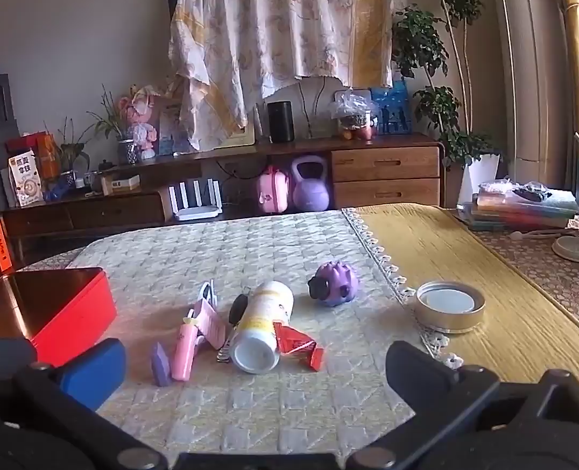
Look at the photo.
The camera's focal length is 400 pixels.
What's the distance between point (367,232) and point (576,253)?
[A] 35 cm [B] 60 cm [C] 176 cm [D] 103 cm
A
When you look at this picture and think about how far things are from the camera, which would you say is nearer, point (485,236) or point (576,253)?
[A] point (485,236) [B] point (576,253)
B
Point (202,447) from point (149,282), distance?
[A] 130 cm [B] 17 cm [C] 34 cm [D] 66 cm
C
